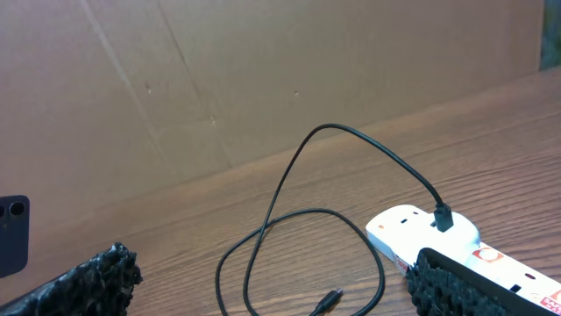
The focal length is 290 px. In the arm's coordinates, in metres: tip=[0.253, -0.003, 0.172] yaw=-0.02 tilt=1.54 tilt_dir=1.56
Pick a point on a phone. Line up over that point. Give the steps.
Phone: pixel (14, 204)
Going straight down, the gripper lands: below the picture
Error right in the picture ≈ -0.263 m
Error up in the picture ≈ 0.145 m
Picture right, in the arm's axes = (cos(yaw), sin(yaw)) = (cos(-0.02), sin(-0.02)) = (1.000, -0.020)
Picture up, in the arm's axes = (-sin(yaw), cos(yaw)) = (0.020, 1.000)
Move = error right × picture right + error up × picture up = -0.263 × (1.000, -0.020) + 0.145 × (0.020, 1.000) = (-0.260, 0.150) m
Target = tip + move = (0.253, -0.003) + (-0.260, 0.150) = (-0.007, 0.147) m
Length of the move = √((-0.260)² + 0.150²) = 0.300 m
Lined up before the move (within 0.02 m)? 0.300 ≥ 0.02, so no
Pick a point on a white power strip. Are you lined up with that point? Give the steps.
White power strip: pixel (401, 231)
Going straight down, the gripper lands: below the picture
Error right in the picture ≈ 0.078 m
Error up in the picture ≈ 0.157 m
Picture right, in the arm's axes = (cos(yaw), sin(yaw)) = (cos(-0.02), sin(-0.02)) = (1.000, -0.020)
Picture up, in the arm's axes = (-sin(yaw), cos(yaw)) = (0.020, 1.000)
Move = error right × picture right + error up × picture up = 0.078 × (1.000, -0.020) + 0.157 × (0.020, 1.000) = (0.081, 0.155) m
Target = tip + move = (0.253, -0.003) + (0.081, 0.155) = (0.334, 0.152) m
Length of the move = √(0.081² + 0.155²) = 0.175 m
Lined up (within 0.02 m)? 0.175 ≥ 0.02, so no
